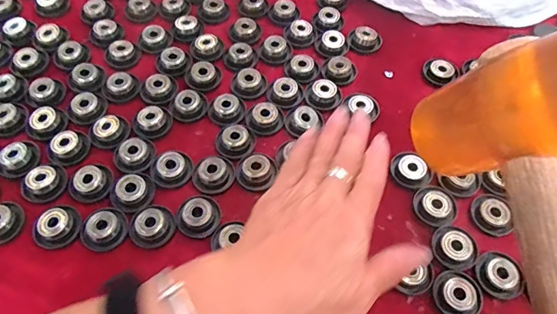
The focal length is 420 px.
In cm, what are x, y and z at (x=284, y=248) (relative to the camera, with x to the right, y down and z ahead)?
(0.4, 5.1, 23.3)

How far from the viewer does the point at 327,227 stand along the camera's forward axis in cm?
24.3

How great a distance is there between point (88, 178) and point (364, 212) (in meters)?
0.210

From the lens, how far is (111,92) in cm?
37.3

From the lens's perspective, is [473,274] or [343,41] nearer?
[473,274]

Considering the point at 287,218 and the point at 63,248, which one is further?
the point at 63,248

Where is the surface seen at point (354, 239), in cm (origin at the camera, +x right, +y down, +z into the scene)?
(4.4, 4.8, 24.1)

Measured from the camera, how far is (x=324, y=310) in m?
0.226

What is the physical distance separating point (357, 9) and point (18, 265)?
1.255ft

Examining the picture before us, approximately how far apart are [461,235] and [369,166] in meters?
0.096

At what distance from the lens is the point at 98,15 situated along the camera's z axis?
1.383 feet

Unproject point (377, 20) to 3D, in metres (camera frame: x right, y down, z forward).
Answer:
(0.104, -0.143, 0.440)

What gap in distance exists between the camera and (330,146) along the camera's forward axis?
28.9cm

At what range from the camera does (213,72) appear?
1.262 ft

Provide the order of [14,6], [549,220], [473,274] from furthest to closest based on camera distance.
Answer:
[14,6] > [473,274] > [549,220]

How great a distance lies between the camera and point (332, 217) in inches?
9.73

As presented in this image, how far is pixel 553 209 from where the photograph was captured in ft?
0.602

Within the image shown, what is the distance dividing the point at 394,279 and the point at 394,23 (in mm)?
292

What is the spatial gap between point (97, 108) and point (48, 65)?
78mm

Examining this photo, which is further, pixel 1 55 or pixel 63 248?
pixel 1 55

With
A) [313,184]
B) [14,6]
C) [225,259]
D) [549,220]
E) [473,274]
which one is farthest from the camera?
[14,6]

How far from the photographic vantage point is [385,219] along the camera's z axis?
12.75 inches

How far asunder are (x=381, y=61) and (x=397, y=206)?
15.5 cm
